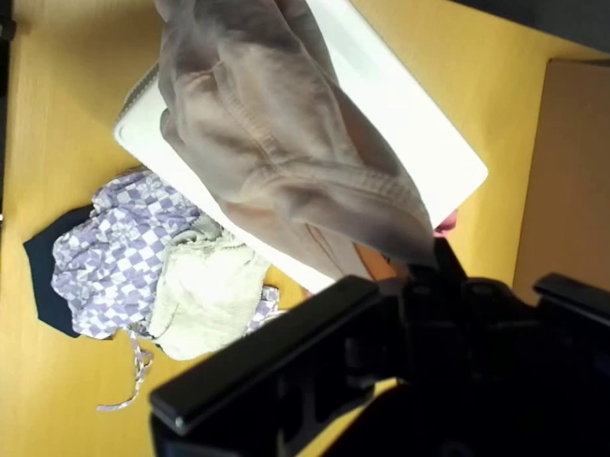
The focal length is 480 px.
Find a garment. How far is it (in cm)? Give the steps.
Pixel: (108, 253)
Edges: (71, 230), (159, 274)
Size in pixels = √((159 - 71)² + (274 - 230)²) = 98 px
Physical size ≈ 12.2 cm
Depth = focal length · physical size / size in pixels = 480 · 12.2 / 98 = 59.8 cm
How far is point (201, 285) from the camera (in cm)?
61.7
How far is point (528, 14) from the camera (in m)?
1.495
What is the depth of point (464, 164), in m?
0.581
